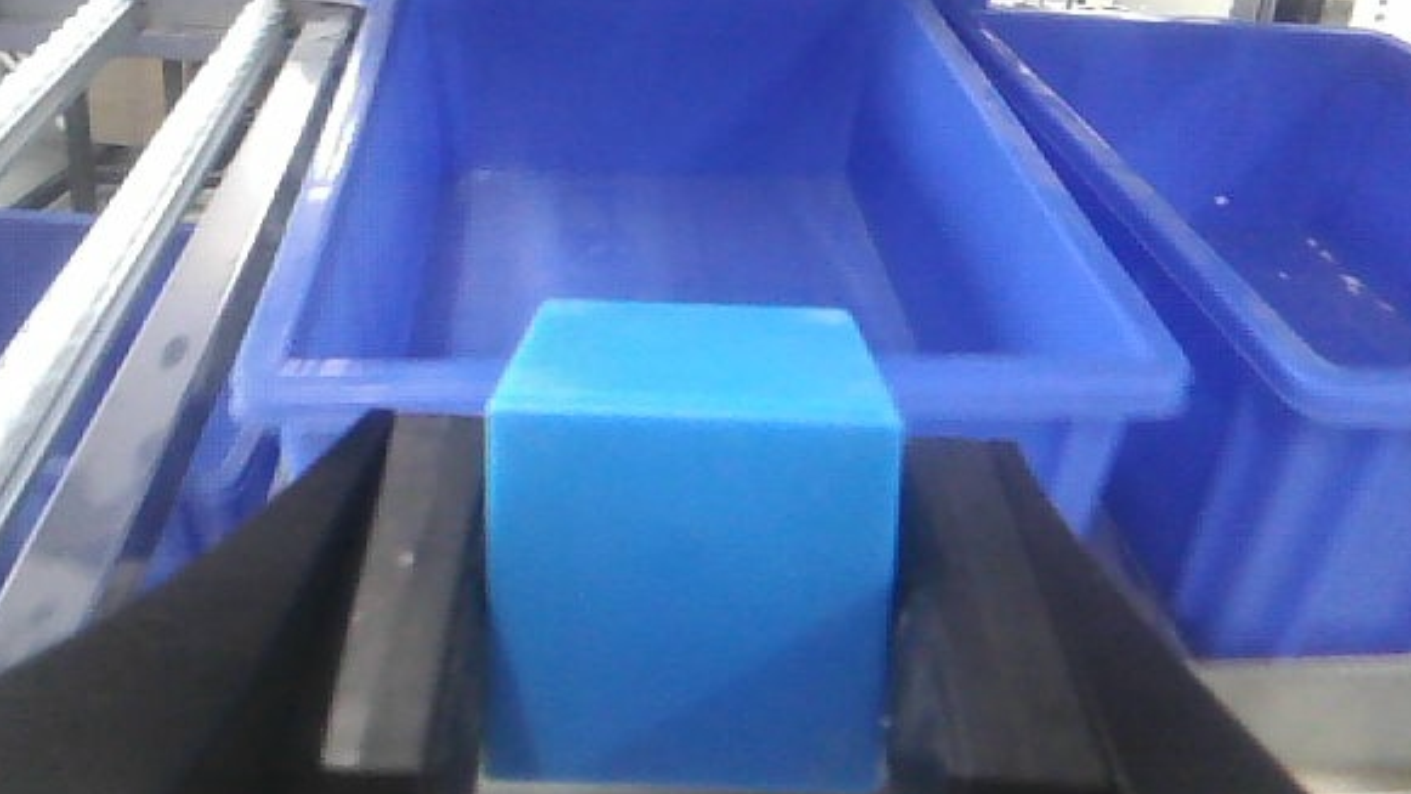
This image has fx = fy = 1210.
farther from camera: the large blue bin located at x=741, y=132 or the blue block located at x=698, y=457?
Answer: The large blue bin
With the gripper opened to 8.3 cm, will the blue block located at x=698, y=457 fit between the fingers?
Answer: Yes
